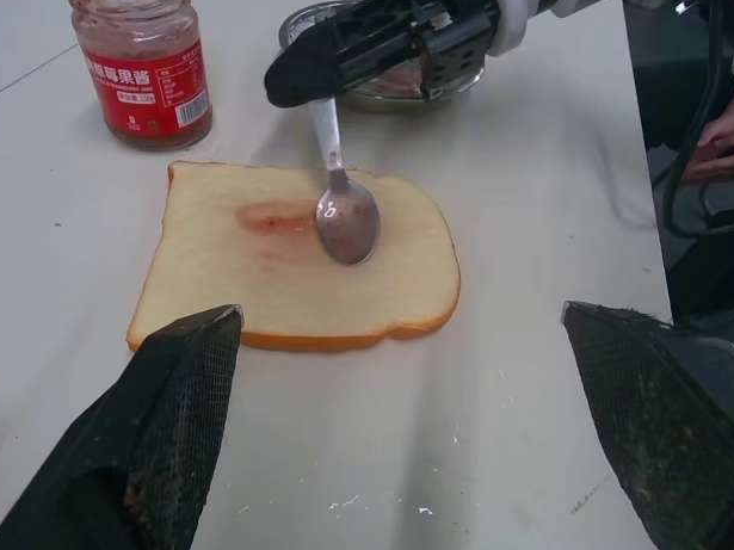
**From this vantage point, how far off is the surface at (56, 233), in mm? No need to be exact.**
around 211 millimeters

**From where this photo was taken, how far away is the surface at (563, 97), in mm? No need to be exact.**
around 342 millimeters

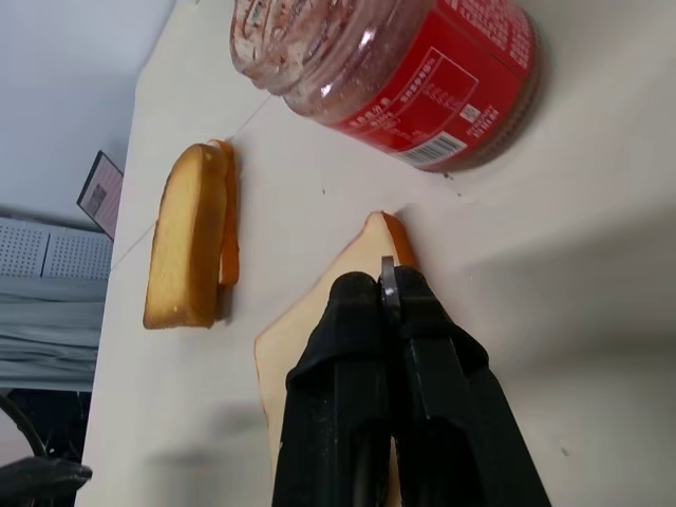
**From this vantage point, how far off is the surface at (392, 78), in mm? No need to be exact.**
around 105 millimeters

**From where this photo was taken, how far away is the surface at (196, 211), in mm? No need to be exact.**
around 275 millimeters

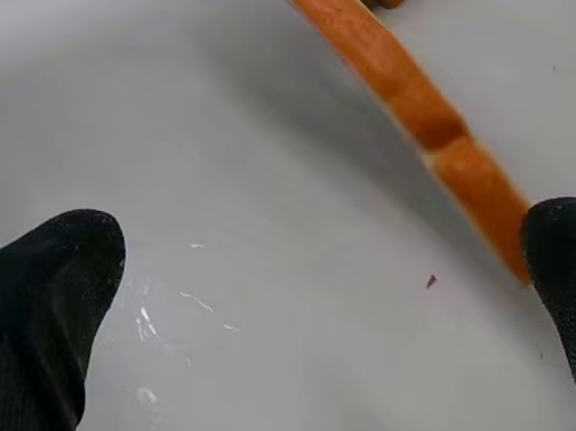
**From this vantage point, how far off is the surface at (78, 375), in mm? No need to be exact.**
around 81 millimeters

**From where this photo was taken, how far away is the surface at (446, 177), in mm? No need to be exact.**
around 175 millimeters

